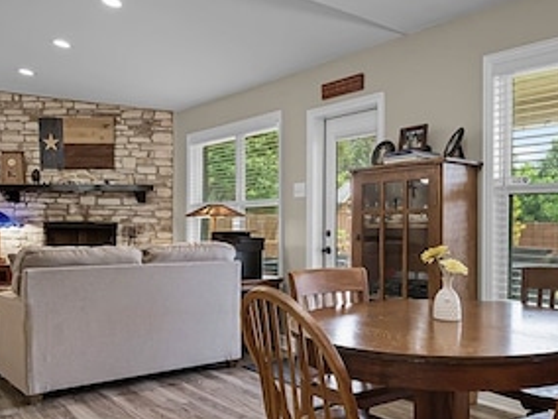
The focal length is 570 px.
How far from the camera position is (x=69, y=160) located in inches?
306

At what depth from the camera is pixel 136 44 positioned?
5653 millimetres

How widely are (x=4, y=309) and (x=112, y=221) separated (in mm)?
3752

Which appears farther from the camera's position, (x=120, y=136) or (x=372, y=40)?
(x=120, y=136)

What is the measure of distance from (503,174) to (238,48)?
2.70m

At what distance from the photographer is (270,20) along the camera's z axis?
4.57m

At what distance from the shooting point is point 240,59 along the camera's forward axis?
5460 mm

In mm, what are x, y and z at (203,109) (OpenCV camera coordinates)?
(-822, -1152, 7142)

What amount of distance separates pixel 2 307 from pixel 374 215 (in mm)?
2552

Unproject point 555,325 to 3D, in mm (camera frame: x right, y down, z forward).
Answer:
(1001, 417, 1912)

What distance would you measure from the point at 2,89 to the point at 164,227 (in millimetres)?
2425

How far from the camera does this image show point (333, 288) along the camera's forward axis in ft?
8.70

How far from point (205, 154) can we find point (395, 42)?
3.49 meters

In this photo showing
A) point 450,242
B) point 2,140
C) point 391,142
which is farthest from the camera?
point 2,140

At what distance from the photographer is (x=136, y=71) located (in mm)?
6374

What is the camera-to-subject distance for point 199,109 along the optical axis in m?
7.24

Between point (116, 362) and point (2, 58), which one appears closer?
point (116, 362)

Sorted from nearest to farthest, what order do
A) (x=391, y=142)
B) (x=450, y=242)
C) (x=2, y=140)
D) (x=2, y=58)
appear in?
(x=450, y=242)
(x=391, y=142)
(x=2, y=58)
(x=2, y=140)

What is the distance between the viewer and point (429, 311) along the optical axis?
228 centimetres

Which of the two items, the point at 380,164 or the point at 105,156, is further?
the point at 105,156

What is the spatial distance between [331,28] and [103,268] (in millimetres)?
2366

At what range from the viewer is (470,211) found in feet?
11.6

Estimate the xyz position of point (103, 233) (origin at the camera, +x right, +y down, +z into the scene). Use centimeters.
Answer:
(-216, 34, 778)
